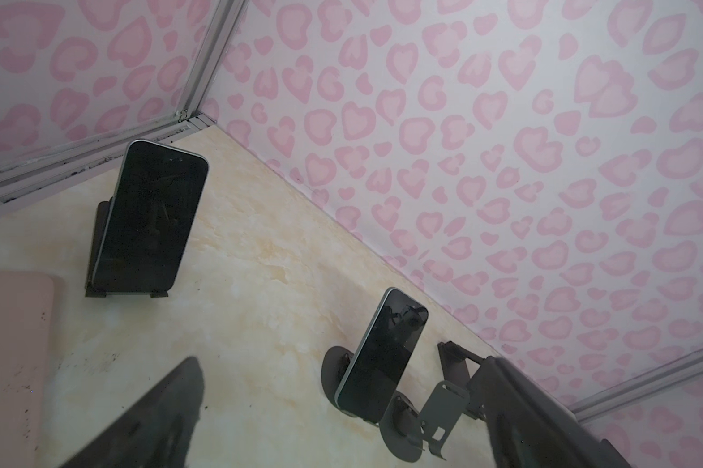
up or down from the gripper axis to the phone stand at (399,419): Down
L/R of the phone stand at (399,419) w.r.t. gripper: Right
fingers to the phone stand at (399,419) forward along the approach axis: 18.8 centimeters
